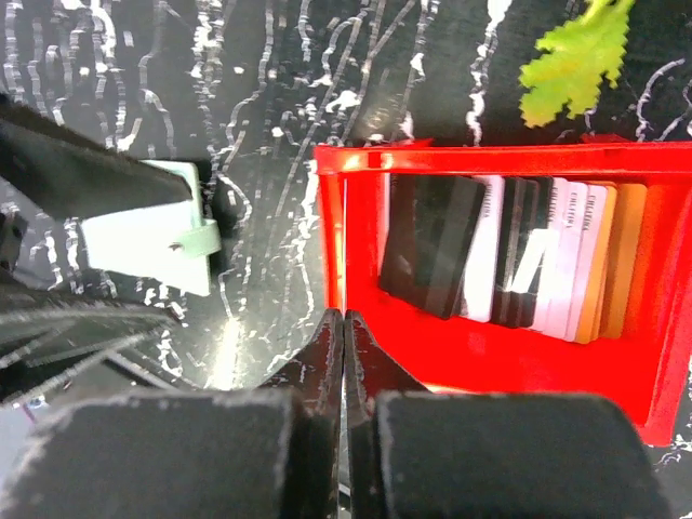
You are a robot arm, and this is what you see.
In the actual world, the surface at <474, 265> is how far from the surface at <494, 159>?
roughly 9.3 cm
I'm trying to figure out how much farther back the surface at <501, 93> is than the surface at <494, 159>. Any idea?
About 6.4 cm further away.
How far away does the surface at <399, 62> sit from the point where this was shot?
I'd estimate 23.9 cm.
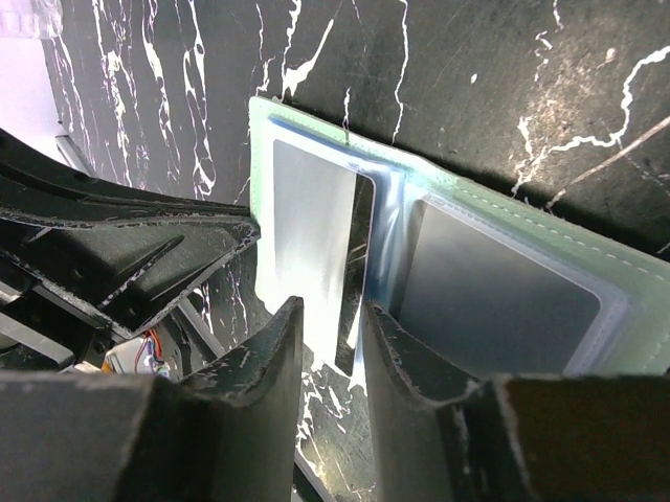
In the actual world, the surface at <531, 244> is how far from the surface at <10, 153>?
roughly 20.1 cm
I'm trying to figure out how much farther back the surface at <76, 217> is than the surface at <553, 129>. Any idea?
About 7.2 cm further away.
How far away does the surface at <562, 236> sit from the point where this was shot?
I'd estimate 9.3 cm.
